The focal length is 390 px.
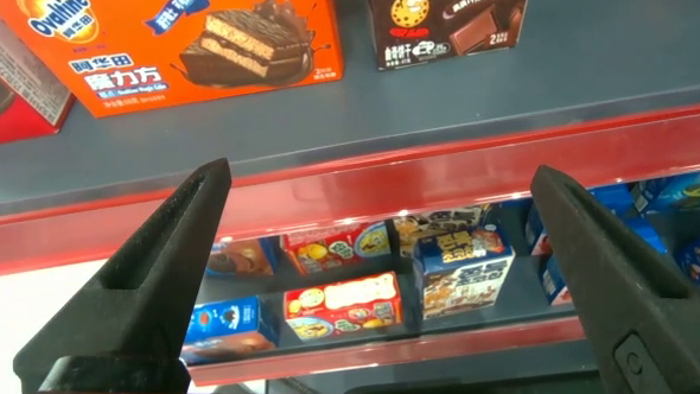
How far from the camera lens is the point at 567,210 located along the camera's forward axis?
0.102 m

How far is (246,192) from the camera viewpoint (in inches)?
8.83

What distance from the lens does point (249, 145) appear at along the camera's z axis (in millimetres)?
228

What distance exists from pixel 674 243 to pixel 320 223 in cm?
58.4

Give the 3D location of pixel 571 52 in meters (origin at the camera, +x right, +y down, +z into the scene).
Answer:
(0.139, -0.091, 0.241)

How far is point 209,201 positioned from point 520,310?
0.546 metres

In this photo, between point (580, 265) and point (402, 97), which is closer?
point (580, 265)

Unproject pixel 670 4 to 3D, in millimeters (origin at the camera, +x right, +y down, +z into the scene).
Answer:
(213, -128, 255)

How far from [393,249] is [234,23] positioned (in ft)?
1.537

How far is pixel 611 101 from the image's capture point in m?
0.215

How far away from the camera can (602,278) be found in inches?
3.49

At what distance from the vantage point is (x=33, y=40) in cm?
21.8

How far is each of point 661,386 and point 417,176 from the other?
0.517 feet

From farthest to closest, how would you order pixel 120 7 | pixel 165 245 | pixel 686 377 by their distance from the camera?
pixel 120 7, pixel 165 245, pixel 686 377

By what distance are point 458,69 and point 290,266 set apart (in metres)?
0.471

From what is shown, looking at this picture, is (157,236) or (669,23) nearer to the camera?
(157,236)

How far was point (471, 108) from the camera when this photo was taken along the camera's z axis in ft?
0.727

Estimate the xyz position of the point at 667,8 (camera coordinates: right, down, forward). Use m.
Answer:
(0.210, -0.124, 0.253)

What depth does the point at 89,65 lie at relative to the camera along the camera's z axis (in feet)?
0.762

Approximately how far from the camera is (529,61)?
0.239 m

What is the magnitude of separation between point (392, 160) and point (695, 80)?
17.9 cm

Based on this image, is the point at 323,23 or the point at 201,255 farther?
the point at 323,23

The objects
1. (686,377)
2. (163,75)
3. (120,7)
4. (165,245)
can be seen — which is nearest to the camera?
(686,377)
